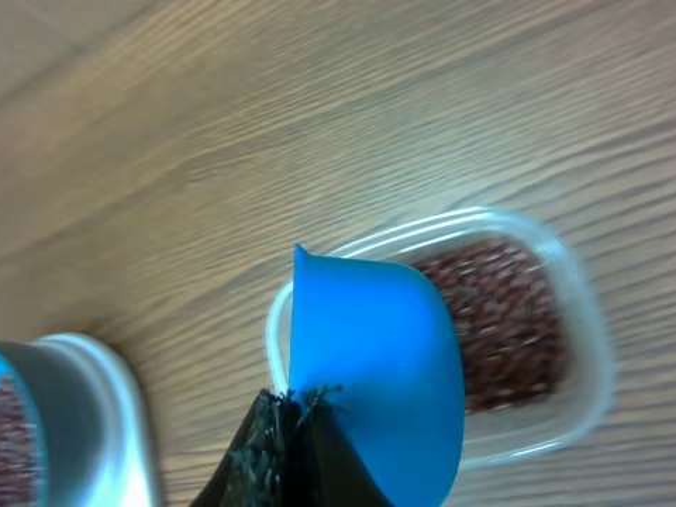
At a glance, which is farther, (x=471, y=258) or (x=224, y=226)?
(x=224, y=226)

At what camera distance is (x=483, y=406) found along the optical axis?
25.2 cm

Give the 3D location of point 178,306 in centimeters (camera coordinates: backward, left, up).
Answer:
(-35.2, 12.6, -4.2)

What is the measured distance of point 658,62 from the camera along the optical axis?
27.0 cm

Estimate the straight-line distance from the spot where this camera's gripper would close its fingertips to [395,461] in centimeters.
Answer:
2.6

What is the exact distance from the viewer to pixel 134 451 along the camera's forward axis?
32.7 cm

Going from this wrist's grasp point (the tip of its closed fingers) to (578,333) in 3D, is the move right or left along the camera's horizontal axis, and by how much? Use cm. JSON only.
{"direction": "right", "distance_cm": 13.1}

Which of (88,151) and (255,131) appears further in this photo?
(88,151)

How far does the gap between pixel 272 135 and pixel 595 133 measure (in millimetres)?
209

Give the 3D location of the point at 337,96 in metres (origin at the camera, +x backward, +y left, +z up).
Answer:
(-0.327, 0.001, 0.113)

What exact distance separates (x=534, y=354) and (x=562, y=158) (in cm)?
12.0

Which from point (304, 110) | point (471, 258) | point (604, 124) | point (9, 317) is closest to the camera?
point (471, 258)

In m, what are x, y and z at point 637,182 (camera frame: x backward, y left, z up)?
(-0.268, -0.167, 0.040)

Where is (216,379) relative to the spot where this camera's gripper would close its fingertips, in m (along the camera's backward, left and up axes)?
(-0.242, 0.084, -0.060)

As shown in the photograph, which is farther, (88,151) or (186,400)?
(88,151)

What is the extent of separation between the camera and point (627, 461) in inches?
10.14

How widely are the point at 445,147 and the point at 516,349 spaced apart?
134 millimetres

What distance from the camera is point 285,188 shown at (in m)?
0.333

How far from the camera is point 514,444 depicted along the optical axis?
270mm

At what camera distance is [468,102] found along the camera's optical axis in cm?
30.0

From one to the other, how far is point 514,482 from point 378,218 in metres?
0.178

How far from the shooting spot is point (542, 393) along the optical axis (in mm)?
242

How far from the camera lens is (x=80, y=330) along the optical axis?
379mm

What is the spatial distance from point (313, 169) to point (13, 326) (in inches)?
12.72

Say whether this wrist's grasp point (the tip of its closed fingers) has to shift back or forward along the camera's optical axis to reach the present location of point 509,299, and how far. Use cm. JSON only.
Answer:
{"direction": "forward", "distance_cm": 15.0}

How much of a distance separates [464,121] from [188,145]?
21.2 cm

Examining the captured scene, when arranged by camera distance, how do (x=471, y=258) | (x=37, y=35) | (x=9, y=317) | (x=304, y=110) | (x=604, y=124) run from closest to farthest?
1. (x=471, y=258)
2. (x=604, y=124)
3. (x=304, y=110)
4. (x=37, y=35)
5. (x=9, y=317)
